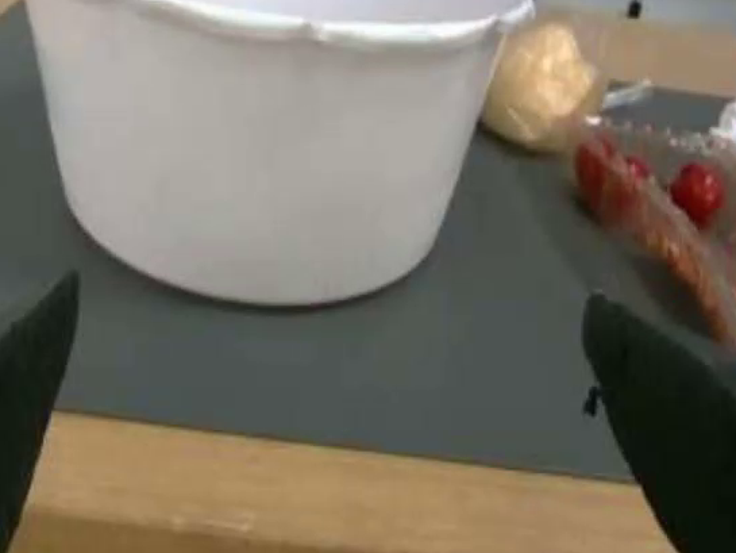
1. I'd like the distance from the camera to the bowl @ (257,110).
Approx. 0.218 metres
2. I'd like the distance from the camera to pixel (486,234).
Approx. 0.349 metres
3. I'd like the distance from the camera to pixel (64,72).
Approx. 0.230 metres
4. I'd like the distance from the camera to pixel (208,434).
Approx. 0.216 metres
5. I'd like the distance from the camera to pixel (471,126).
Approx. 0.289 metres
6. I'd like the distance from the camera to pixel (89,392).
Approx. 0.216 metres
